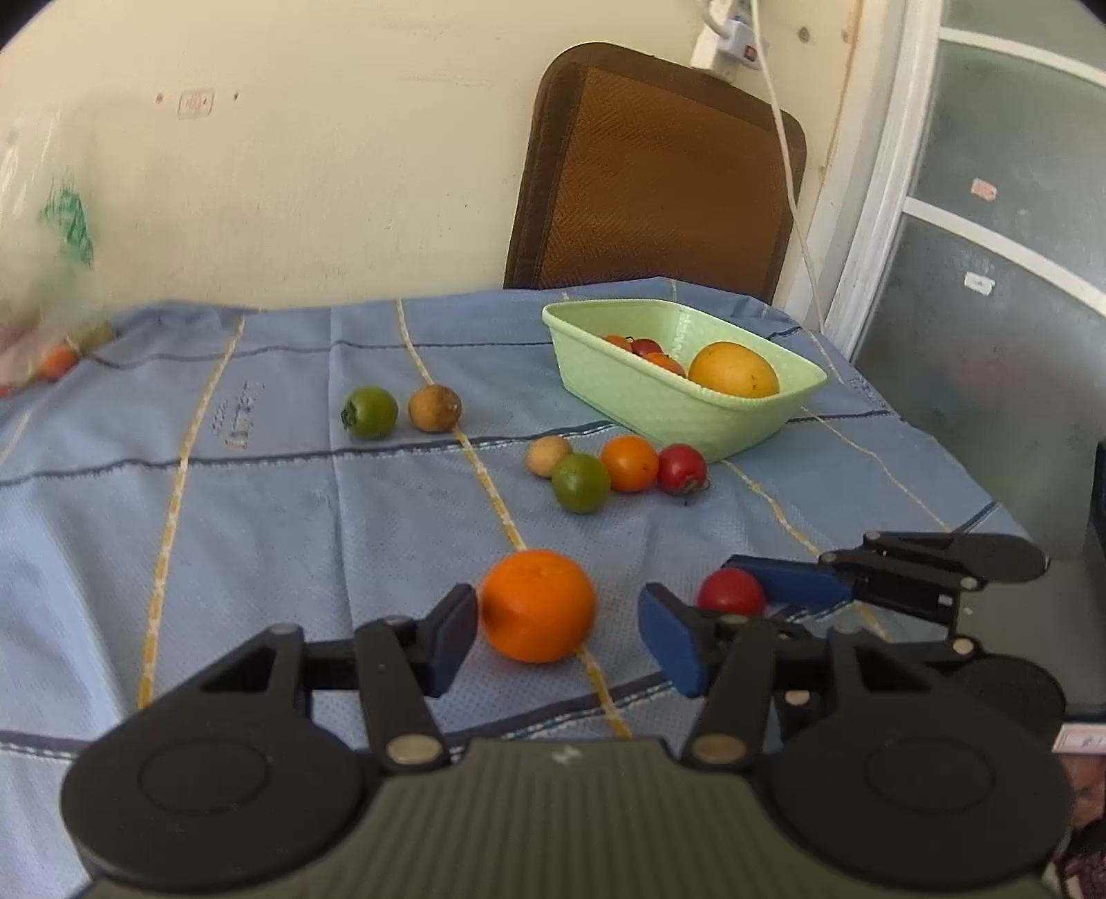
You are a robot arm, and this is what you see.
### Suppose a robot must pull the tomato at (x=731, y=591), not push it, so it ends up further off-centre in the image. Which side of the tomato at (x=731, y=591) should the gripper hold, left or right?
Right

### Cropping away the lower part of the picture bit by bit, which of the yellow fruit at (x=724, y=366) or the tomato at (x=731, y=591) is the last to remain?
The yellow fruit

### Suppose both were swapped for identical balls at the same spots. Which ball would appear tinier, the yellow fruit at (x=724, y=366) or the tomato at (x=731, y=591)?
The yellow fruit

